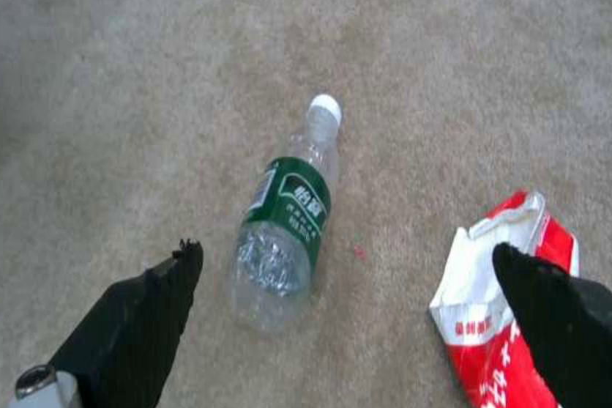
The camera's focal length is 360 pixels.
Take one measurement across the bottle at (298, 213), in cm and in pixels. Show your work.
Actual size ≈ 5.4 cm
Edges: (251, 202), (326, 220)
Size in the image = √((326 − 251)² + (220 − 202)²) = 77 px
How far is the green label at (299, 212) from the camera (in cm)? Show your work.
Actual size ≈ 5.2 cm
Edges: (256, 193), (325, 223)
Size in the image = √((325 − 256)² + (223 − 193)²) = 75 px
Distance = focal length × actual size ÷ size in the image = 360 × 5.2 ÷ 75 = 25.0 cm
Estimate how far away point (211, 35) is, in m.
0.42
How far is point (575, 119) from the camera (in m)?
0.38
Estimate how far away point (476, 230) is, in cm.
29.0
